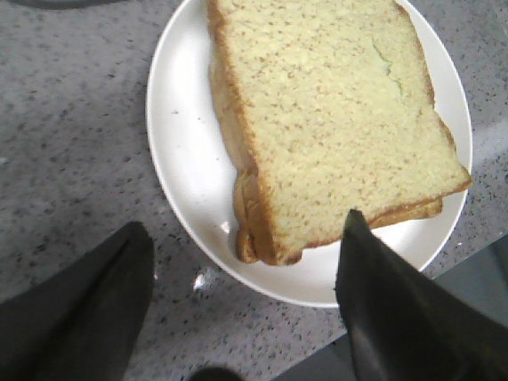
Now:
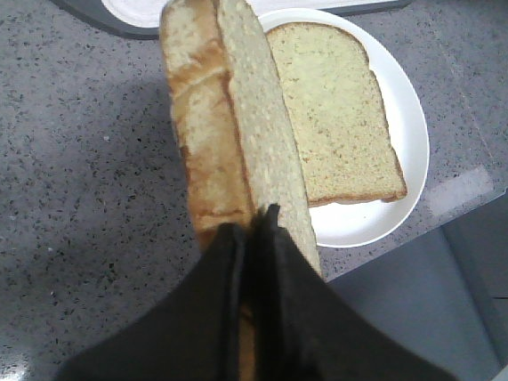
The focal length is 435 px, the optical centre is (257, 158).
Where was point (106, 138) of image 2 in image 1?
[4, 159]
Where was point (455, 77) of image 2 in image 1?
out of view
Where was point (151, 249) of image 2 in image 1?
hidden
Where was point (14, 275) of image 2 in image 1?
out of view
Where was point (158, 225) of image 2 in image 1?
hidden
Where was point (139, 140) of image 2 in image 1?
[55, 158]
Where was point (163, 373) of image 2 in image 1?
on the gripper
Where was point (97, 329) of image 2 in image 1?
out of view
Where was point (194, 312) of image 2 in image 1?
on the gripper
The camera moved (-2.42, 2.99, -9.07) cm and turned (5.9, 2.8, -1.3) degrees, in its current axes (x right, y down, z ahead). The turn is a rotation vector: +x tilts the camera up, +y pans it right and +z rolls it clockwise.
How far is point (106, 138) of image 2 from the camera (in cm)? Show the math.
Match in image 1: (4, 159)
Lens distortion: small
With the camera's turn undone = (4, 159) rotated by (-5.9, -2.8, 1.3) degrees = (-27, 198)
Disparity in x = -27 - 106 = -133 px
Pixels from centre = -27 - 257 = -284 px
Depth = (focal length * move right - pixels from centre * move ahead) / disparity = (435 * (-2.42) - (-284) * (-9.07)) / (-133) = (-1052.7 - 2575.88) / (-133) = -3628.58 / (-133) = 27.3 cm
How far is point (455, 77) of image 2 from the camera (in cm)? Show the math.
Match in image 1: out of view, so can't triangulate
Depth ≈ 41.6 cm
